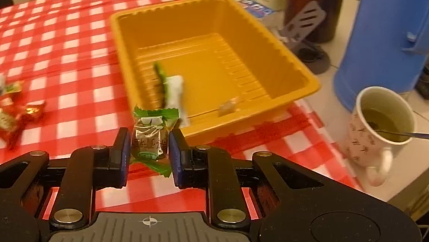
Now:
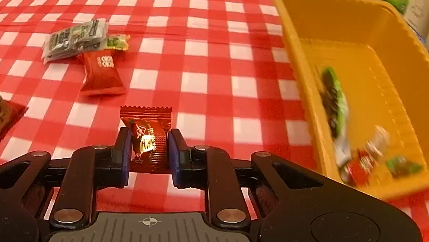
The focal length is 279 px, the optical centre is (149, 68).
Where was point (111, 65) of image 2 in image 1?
[10, 103]
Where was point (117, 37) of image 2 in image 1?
[13, 84]
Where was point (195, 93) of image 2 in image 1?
[69, 108]
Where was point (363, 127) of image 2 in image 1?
[205, 96]
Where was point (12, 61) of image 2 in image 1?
out of view
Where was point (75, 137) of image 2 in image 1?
out of view
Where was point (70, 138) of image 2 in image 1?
out of view
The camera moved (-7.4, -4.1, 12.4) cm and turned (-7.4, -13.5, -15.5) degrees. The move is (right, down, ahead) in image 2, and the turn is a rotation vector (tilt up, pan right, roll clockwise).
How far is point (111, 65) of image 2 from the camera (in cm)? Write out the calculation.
In image 1: (10, 103)
Lens distortion: too large to triangulate
Depth ≈ 30.0 cm
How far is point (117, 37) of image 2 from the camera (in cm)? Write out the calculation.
In image 1: (13, 84)
Lens distortion: too large to triangulate
Depth ≈ 33.5 cm
